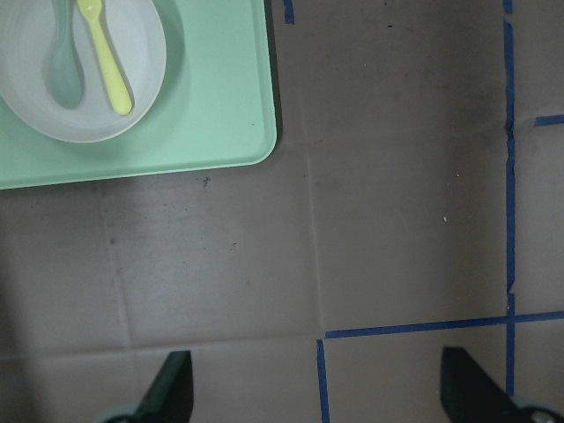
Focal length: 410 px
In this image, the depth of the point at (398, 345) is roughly 51.5 centimetres.
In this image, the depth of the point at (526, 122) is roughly 46.1 centimetres.
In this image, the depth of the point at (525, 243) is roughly 48.8 centimetres.
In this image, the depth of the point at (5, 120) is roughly 47.3 centimetres.
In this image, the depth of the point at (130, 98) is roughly 46.1 centimetres.
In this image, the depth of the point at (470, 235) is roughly 48.7 centimetres.
